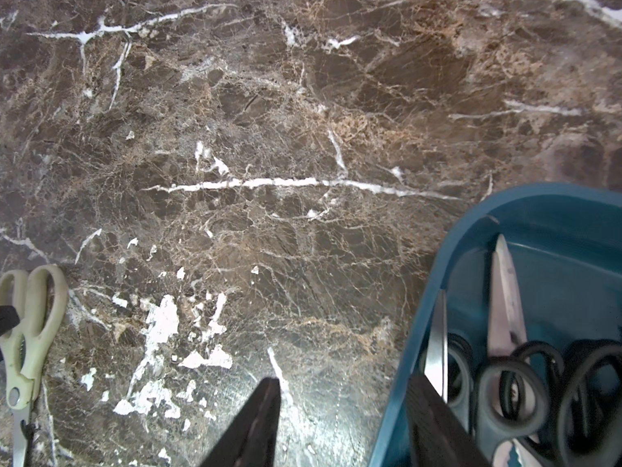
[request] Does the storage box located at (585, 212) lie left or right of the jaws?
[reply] right
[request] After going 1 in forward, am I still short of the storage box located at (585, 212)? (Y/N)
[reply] Y
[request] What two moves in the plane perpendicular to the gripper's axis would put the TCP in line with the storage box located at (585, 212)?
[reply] right: 4.3 in, then up: 1.6 in
